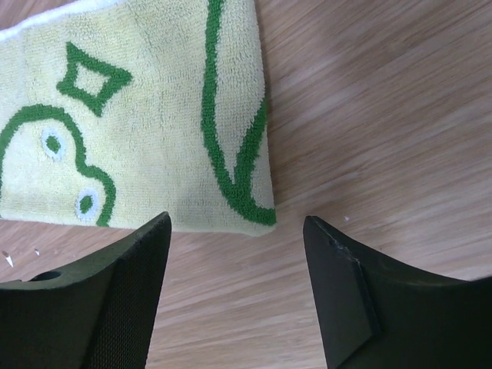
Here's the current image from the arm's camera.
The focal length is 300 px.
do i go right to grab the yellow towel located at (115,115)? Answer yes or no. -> no
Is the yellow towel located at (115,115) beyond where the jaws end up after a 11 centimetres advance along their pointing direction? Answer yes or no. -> no
